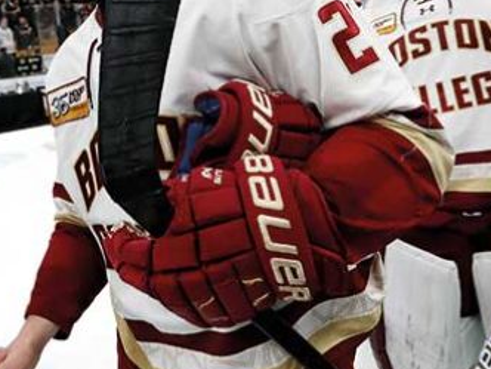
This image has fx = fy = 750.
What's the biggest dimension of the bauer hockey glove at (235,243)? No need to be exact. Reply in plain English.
At its longest, the bauer hockey glove at (235,243) measures roughly 29 centimetres.
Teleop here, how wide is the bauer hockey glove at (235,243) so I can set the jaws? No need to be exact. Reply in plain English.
The breadth of the bauer hockey glove at (235,243) is about 19 centimetres.
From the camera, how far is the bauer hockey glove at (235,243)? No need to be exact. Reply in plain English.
The depth of the bauer hockey glove at (235,243) is 94 centimetres.
